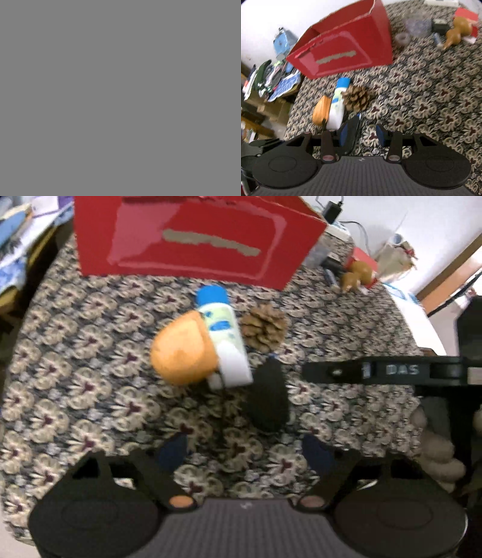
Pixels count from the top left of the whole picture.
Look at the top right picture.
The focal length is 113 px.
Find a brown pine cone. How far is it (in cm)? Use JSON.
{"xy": [356, 97], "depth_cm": 19.5}
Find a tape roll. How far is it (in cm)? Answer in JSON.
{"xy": [403, 38], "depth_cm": 25.8}
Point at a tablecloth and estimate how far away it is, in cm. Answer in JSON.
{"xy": [436, 97], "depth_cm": 16.2}
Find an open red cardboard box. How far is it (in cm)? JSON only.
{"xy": [343, 49], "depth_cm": 22.3}
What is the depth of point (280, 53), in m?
0.683
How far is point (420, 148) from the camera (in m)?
0.060
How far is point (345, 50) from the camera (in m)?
0.227
